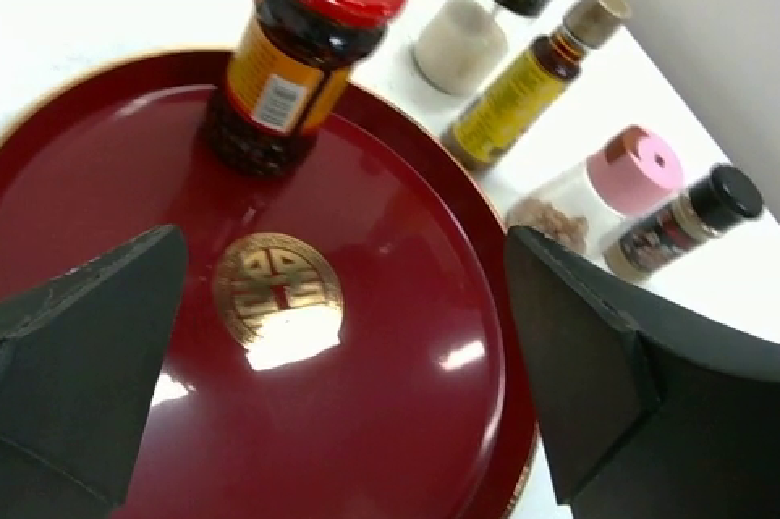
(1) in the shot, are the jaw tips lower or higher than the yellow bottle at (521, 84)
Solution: The jaw tips are lower in the shot.
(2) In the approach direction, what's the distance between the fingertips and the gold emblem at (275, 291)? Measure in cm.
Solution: Approximately 7.8 centimeters.
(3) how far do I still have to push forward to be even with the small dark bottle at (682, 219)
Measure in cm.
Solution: About 15.9 centimeters along the axis.
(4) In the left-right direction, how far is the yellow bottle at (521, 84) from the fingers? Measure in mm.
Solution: Just about 105 millimeters right.
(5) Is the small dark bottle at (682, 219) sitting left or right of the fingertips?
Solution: Right, as far as I can tell.
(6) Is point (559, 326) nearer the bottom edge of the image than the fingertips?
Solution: Yes.
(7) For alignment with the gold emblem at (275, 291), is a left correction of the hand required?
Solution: Yes.
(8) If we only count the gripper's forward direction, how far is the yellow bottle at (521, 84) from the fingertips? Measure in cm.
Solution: Something like 21.2 centimeters.
